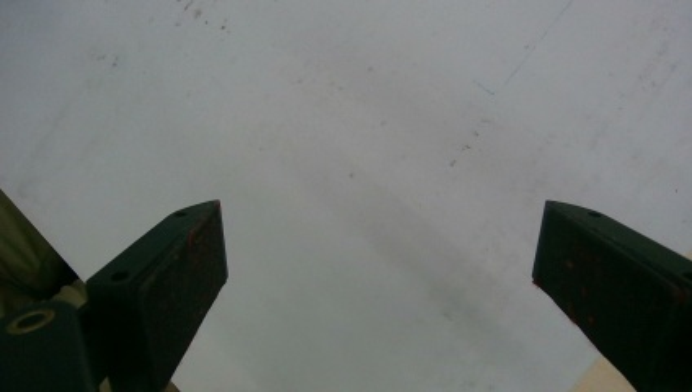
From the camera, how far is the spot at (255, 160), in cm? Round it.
It's 25 centimetres away.
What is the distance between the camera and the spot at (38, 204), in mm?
Somewhere near 275 millimetres.
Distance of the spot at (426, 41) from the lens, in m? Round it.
0.24 metres, roughly.
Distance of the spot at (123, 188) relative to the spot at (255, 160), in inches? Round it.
I'd say 4 inches.
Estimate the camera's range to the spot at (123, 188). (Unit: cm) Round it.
That's 26 centimetres.
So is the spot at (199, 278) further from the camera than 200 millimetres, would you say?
Nope
